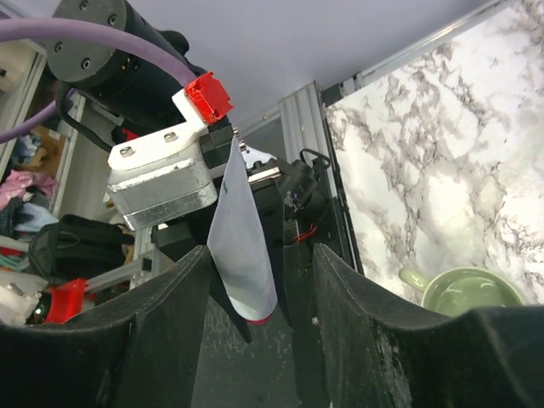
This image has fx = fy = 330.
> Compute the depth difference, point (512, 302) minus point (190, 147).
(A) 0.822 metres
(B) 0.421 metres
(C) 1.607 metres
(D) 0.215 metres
D
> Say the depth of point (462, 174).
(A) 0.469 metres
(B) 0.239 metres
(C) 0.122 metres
A
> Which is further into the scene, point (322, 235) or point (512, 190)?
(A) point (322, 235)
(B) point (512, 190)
A
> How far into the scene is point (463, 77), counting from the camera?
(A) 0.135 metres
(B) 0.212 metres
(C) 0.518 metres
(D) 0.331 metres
C
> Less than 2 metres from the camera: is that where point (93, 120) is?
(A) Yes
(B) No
B
